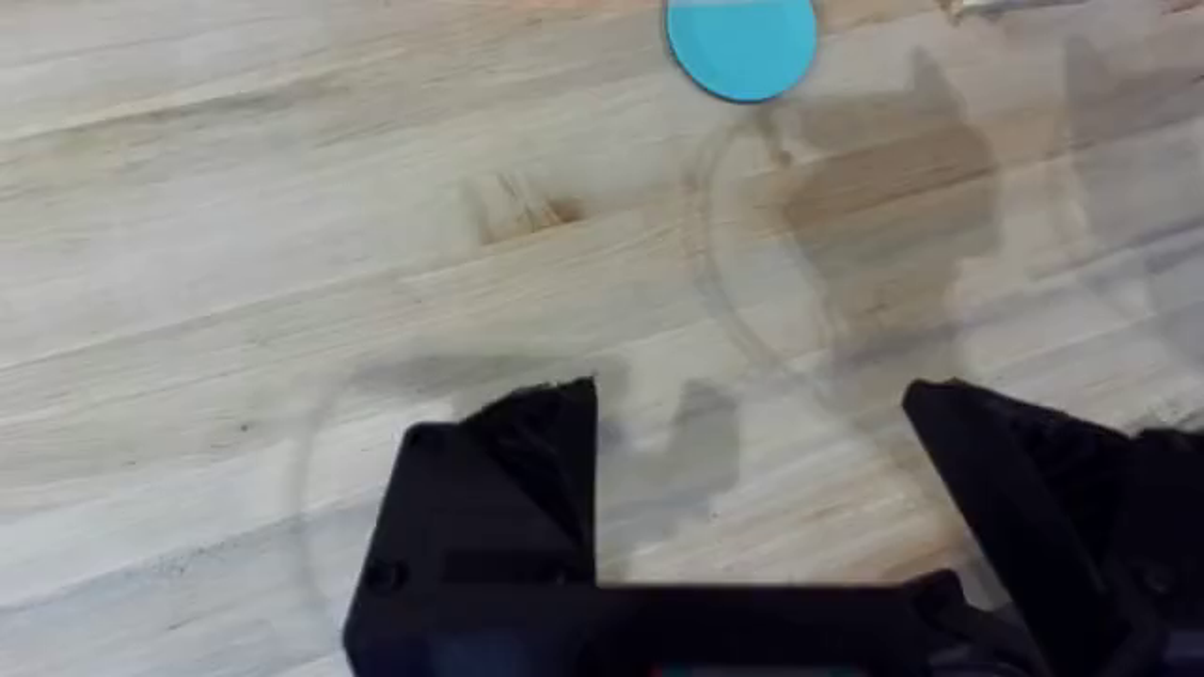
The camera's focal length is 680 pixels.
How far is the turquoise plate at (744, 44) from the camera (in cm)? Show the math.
Actual size ≈ 11.3 cm
Edges: (668, 51), (815, 51)
Size in pixels = 815 − 668 = 147 px
Depth = focal length × actual size / size in pixels = 680 × 11.3 / 147 = 52.3 cm
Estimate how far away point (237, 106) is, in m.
0.45
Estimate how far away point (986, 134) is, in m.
0.54
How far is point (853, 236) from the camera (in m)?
0.52
